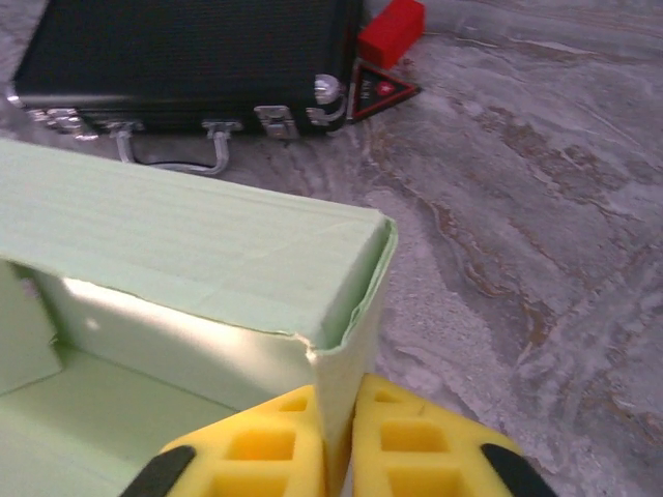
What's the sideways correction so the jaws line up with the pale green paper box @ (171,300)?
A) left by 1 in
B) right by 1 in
A)
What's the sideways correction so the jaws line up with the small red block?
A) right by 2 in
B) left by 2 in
A)
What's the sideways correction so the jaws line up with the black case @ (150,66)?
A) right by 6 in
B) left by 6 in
B)
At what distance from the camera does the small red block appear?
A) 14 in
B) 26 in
A)
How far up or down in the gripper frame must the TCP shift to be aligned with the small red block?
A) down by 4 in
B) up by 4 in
B)
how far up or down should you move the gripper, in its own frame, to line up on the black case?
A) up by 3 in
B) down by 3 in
A)
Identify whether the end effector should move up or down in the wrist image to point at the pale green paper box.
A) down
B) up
B)
